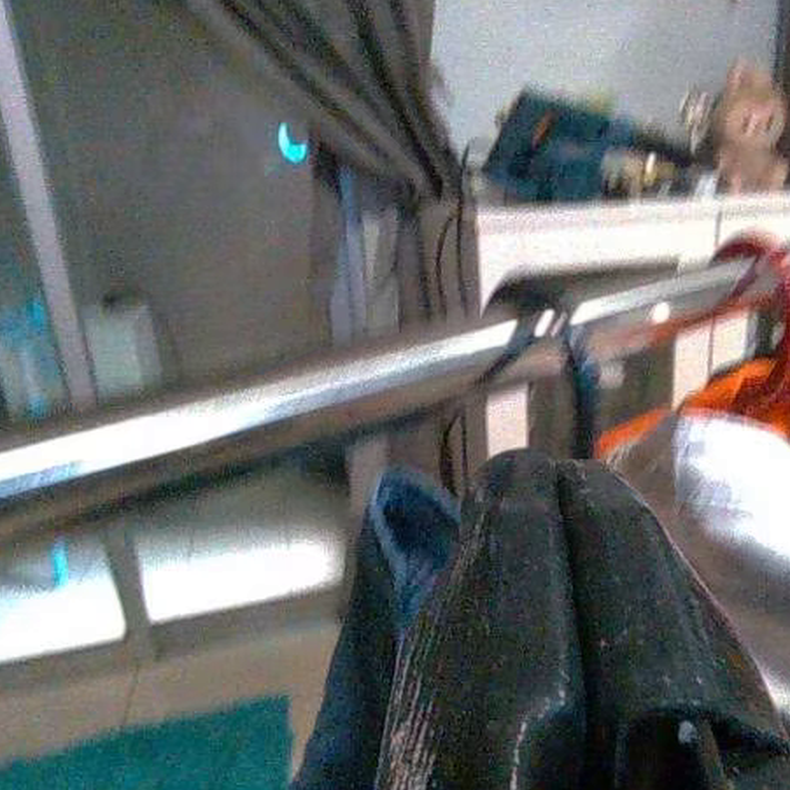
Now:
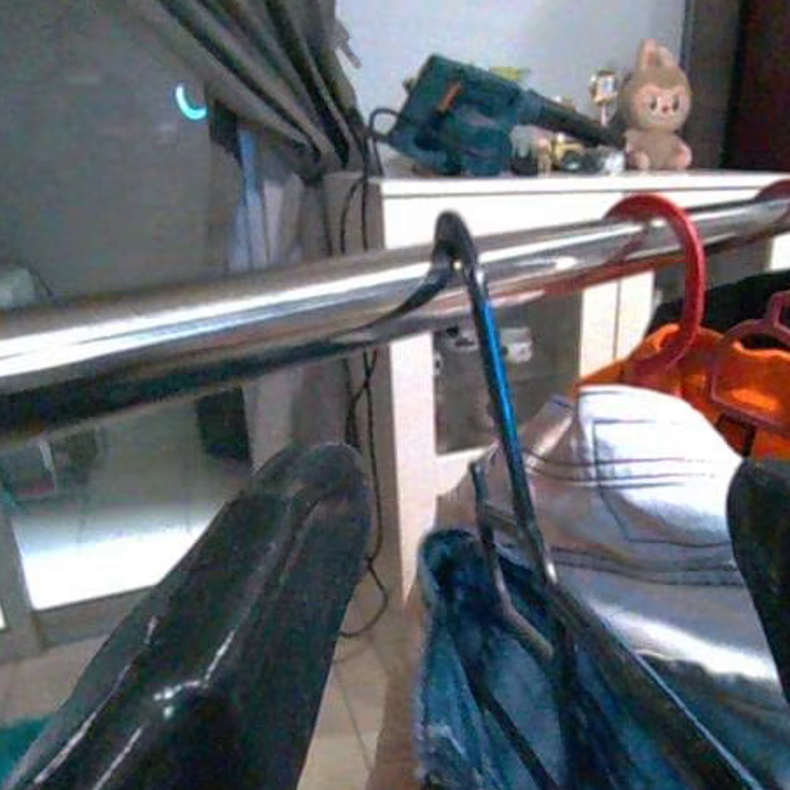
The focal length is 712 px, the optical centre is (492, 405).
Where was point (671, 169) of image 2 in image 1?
[767, 185]
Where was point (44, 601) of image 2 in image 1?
[158, 615]
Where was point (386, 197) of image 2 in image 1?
[480, 229]
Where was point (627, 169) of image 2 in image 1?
[721, 187]
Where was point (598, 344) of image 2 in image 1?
[694, 369]
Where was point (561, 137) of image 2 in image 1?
[651, 161]
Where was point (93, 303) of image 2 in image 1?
[250, 376]
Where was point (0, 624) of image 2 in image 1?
[120, 635]
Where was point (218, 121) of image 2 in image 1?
[320, 161]
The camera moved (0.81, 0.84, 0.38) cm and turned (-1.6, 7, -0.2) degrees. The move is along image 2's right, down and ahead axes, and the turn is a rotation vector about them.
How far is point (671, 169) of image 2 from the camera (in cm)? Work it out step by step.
Same point in image 1: (767, 185)
Lens distortion: small
Corrected for the turn = (767, 185) rotated by (1.6, -7, 0.2) degrees = (674, 173)
Shift in y = 173 - 169 = 4 px, too small to triangulate
Depth ≈ 133.7 cm
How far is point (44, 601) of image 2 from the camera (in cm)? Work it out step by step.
Same point in image 1: (158, 615)
Lens distortion: small
Corrected for the turn = (158, 615) rotated by (1.6, -7, 0.2) degrees = (47, 606)
Shift in y = 606 - 601 = 5 px, too small to triangulate
Depth ≈ 123.5 cm
